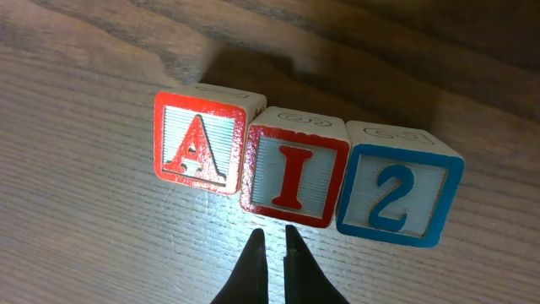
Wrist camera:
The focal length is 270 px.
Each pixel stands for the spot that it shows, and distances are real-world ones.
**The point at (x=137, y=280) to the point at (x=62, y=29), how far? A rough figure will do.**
13 centimetres

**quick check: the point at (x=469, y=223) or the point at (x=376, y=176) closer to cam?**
the point at (x=376, y=176)

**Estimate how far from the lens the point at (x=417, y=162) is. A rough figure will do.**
7 centimetres

